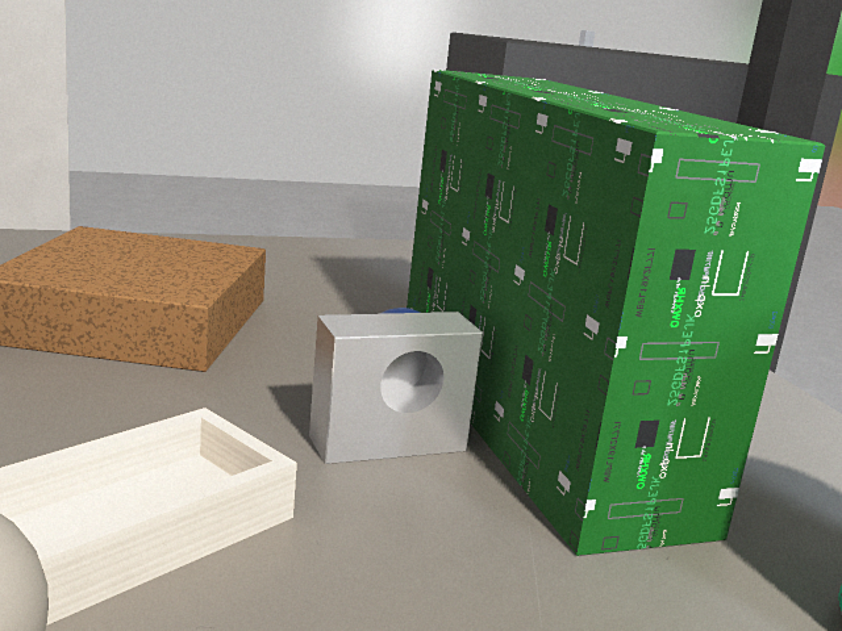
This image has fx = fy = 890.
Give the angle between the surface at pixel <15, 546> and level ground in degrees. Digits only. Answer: 50
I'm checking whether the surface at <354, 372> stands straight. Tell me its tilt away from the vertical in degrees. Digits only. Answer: 0
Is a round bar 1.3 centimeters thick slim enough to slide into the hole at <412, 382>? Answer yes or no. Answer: yes
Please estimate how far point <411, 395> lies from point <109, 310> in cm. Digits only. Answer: 15.4
